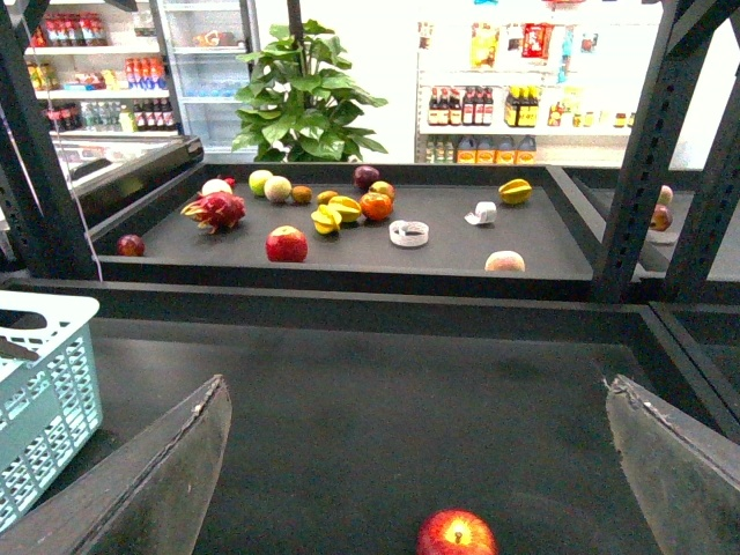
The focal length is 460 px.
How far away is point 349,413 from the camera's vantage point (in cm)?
66.5

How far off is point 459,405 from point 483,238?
57.2cm

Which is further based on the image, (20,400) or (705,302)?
(705,302)

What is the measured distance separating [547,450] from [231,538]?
402 millimetres

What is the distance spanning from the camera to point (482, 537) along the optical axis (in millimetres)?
443

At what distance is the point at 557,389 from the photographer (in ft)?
2.272

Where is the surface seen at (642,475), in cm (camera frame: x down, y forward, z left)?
(3.7, 8.7, -5.2)

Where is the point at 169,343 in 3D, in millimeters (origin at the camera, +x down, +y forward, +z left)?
(108, 813, 357)

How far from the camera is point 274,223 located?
1.255 meters

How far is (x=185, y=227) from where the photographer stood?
4.113 ft

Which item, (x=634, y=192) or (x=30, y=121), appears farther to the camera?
(x=30, y=121)

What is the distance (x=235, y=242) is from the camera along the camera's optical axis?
1.159 m

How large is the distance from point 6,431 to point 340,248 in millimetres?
758

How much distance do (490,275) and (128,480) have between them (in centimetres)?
83.2

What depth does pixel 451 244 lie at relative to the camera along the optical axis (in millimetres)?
1117

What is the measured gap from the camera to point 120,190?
4.099 ft

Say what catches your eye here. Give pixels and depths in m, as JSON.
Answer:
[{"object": "apple", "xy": [458, 534], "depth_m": 0.443}]

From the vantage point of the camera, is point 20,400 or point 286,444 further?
point 286,444
